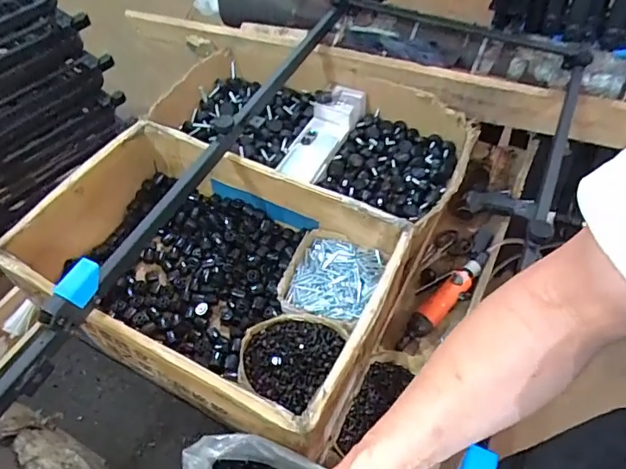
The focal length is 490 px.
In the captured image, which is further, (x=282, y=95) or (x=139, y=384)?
(x=282, y=95)

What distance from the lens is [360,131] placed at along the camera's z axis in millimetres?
1034

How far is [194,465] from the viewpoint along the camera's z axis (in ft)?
1.788

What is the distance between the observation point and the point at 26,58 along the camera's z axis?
1.371m

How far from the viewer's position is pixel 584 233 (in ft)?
1.283

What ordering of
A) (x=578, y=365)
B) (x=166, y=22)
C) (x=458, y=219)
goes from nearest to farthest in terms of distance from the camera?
(x=578, y=365) < (x=458, y=219) < (x=166, y=22)

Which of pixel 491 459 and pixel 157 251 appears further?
pixel 157 251

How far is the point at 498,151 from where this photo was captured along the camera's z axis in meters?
1.145

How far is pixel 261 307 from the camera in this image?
803mm

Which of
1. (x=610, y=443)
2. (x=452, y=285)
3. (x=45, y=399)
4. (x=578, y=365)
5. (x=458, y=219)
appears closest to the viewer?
(x=578, y=365)

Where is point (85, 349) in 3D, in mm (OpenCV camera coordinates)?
(-373, 188, 792)

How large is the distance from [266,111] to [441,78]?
15.31 inches

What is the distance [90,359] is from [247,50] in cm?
74.5

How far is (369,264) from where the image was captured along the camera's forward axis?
31.36 inches

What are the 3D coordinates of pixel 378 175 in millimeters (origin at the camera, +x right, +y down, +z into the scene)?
(132, -120, 995)

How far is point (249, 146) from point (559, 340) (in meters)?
0.771

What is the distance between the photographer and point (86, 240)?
2.872ft

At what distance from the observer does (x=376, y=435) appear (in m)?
0.419

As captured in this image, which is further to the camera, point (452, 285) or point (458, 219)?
point (458, 219)

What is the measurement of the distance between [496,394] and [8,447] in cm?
50.9

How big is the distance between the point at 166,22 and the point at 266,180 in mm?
552

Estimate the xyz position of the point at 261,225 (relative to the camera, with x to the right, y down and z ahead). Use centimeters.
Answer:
(-9.5, -1.7, 89.4)

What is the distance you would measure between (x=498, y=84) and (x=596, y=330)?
0.682 metres
